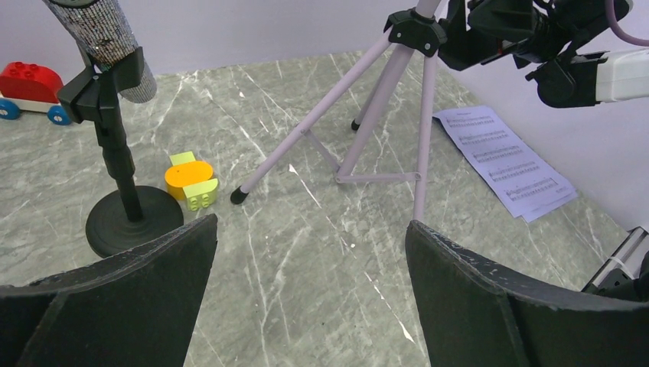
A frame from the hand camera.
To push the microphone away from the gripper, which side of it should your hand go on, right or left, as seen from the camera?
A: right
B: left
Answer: A
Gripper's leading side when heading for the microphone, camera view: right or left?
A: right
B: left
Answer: B
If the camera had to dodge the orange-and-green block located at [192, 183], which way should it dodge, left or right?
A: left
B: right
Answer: B
